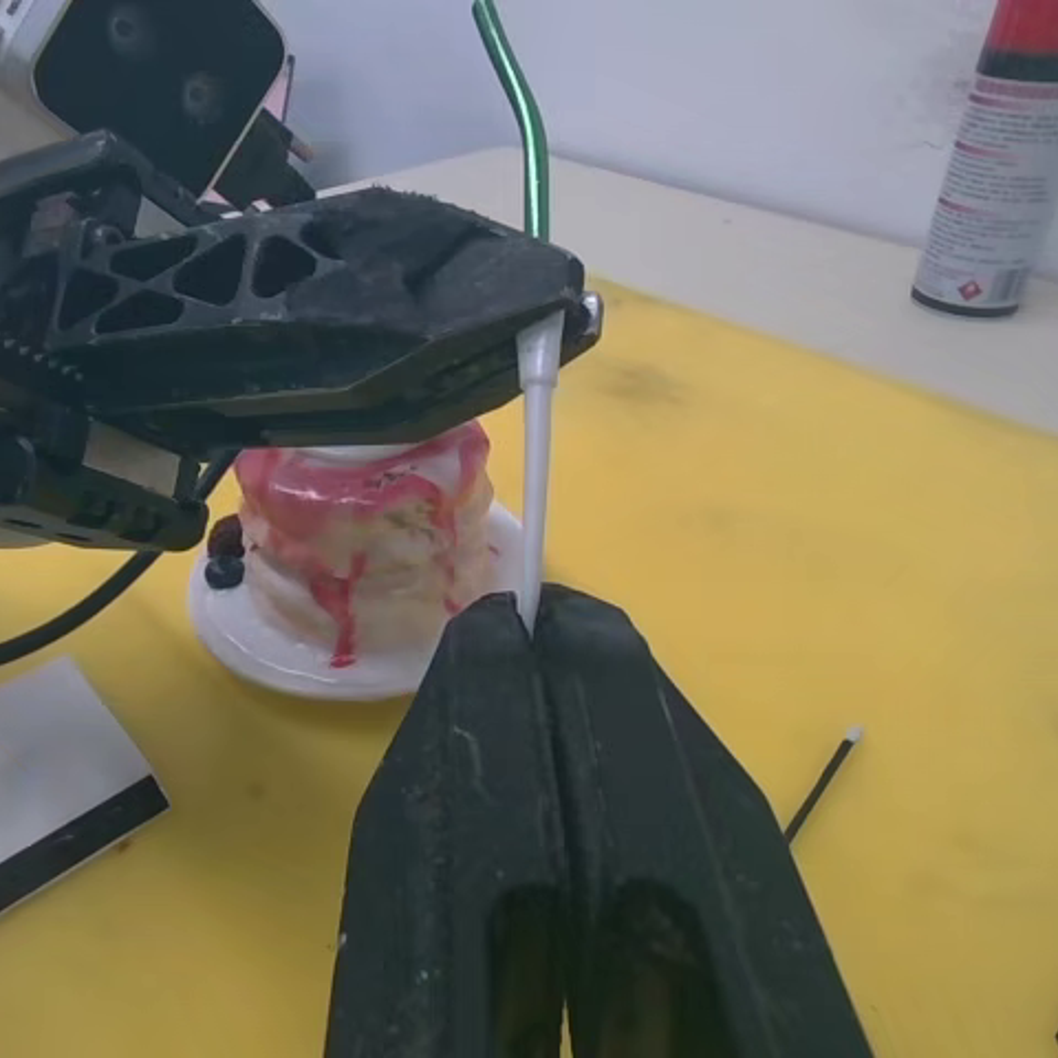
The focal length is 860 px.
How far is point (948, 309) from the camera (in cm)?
54.1
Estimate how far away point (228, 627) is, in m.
0.263
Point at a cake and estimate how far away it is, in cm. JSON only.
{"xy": [369, 549], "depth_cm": 23.5}
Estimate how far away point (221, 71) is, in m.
0.151
